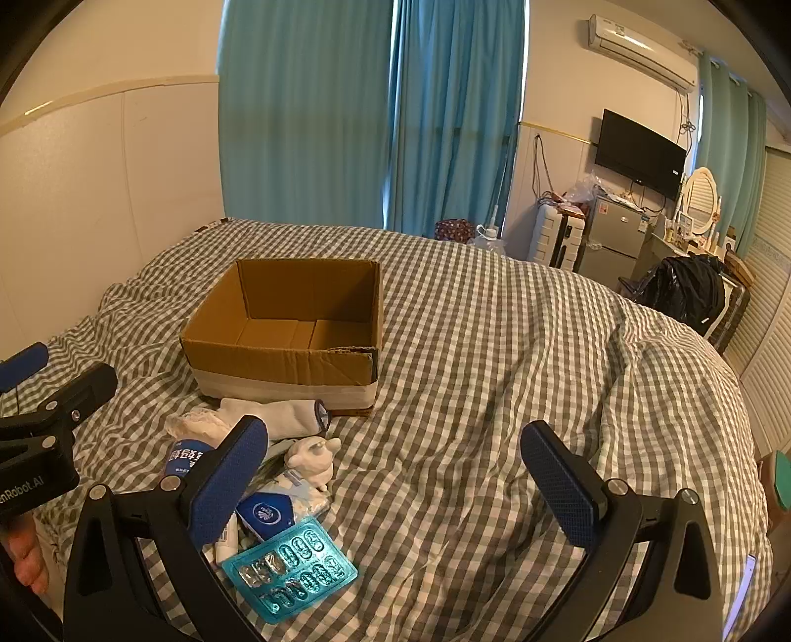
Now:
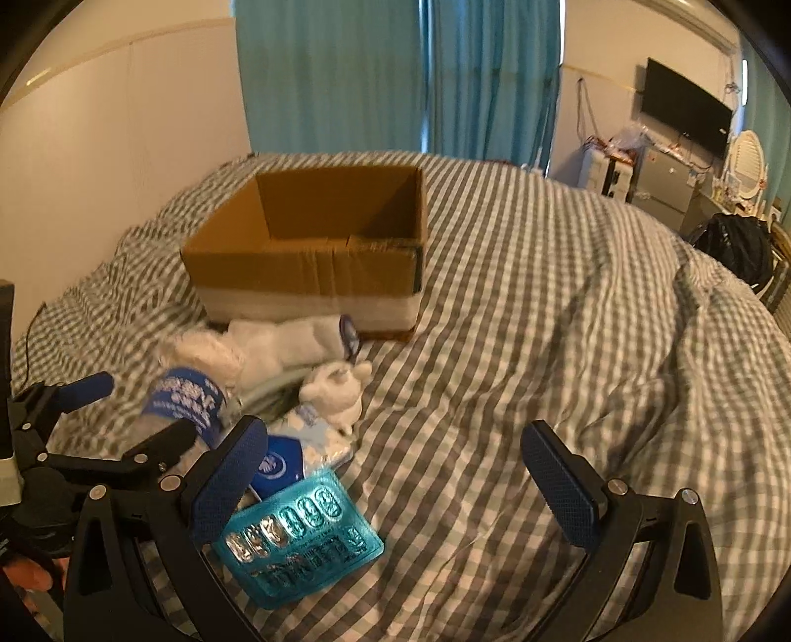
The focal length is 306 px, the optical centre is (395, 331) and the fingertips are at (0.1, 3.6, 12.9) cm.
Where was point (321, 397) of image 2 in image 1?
[303, 465]
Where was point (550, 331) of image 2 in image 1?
[485, 403]
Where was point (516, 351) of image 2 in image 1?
[455, 422]
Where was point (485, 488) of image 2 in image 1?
[431, 527]
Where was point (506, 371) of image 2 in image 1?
[448, 438]
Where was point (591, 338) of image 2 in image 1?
[519, 407]
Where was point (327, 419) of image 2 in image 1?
[308, 480]
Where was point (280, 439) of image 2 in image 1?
[274, 495]
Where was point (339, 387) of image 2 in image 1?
[317, 457]
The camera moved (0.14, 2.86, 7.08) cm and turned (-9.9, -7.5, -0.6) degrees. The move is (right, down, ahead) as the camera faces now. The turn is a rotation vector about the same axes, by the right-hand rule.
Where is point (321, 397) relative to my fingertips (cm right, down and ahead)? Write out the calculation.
Same point in image 1: (303, 465)
Lens distortion: too large to triangulate
Depth ≈ 19.9 cm
Right of the camera ≈ -5.0 cm
Down from the camera ≈ 4.5 cm
From the fingertips = (right, down, depth) - fingertips = (-5.0, 4.5, 19.9) - (0.1, 3.6, 12.9) = (-5.1, 0.9, 7.0) cm
Is that point where the fingertips would close? no
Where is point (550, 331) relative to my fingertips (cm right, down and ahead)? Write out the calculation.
Same point in image 1: (485, 403)
Lens distortion: too large to triangulate
Depth ≈ 27.0 cm
Right of the camera ≈ 15.2 cm
Down from the camera ≈ 0.0 cm
From the fingertips = (right, down, depth) - fingertips = (15.2, 0.0, 27.0) - (0.1, 3.6, 12.9) = (15.1, -3.6, 14.1) cm
Is that point where the fingertips would close? no
